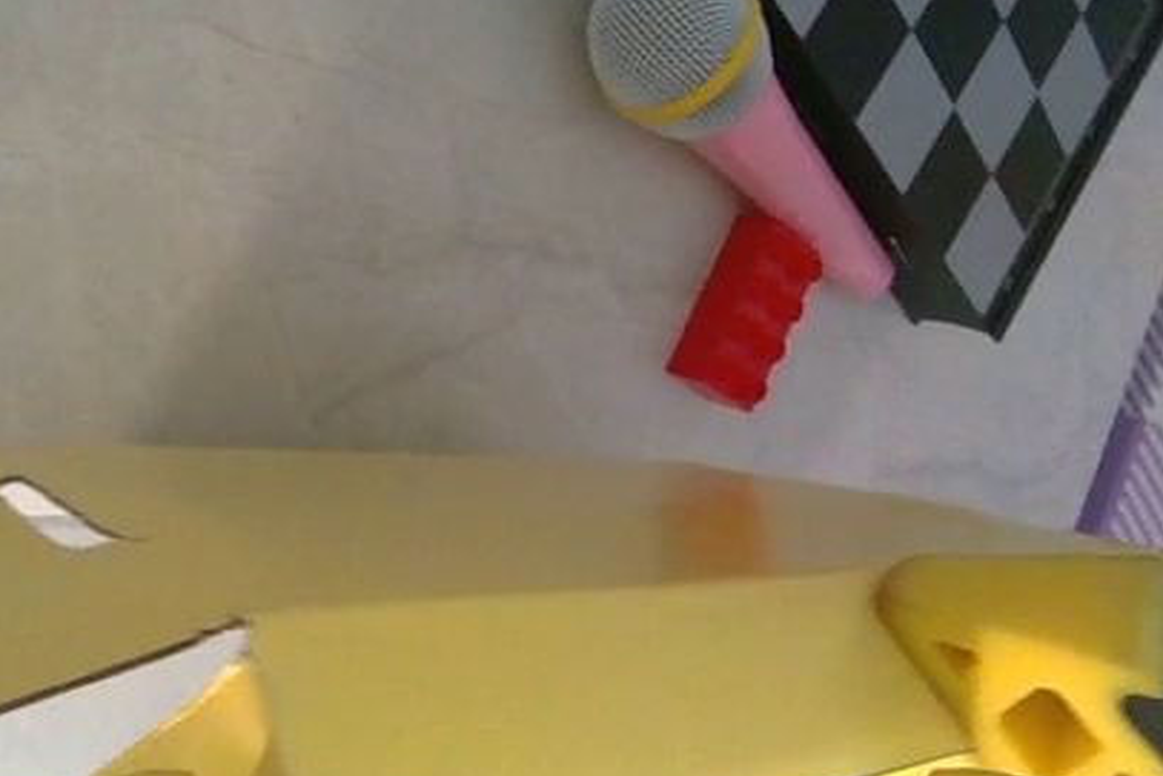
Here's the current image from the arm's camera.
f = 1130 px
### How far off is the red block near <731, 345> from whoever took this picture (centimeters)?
approx. 39.5 centimeters

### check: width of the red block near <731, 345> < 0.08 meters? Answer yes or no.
yes

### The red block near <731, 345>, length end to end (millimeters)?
approx. 65 millimeters

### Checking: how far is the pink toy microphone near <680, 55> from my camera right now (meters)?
approx. 0.315 meters

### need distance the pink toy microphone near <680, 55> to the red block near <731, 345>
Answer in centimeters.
approx. 11.4 centimeters

